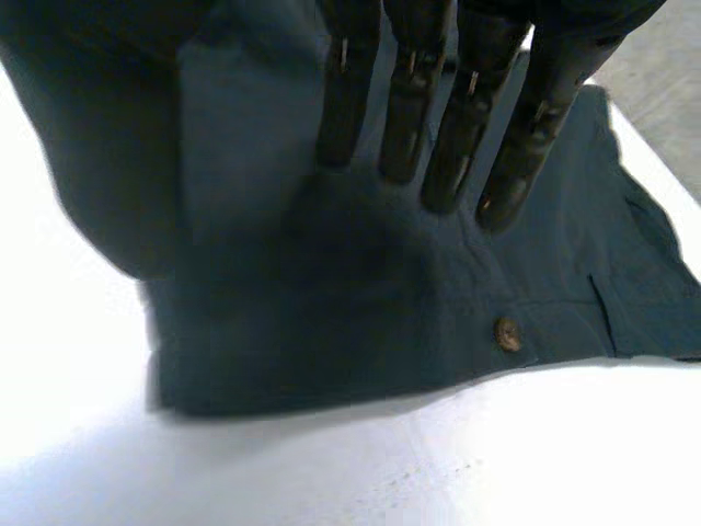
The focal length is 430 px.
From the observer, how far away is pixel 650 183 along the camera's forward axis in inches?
20.52

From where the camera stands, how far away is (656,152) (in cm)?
56.4

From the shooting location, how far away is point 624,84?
58.4 centimetres

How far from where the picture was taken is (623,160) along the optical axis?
0.531 meters

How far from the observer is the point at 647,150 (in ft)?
1.848
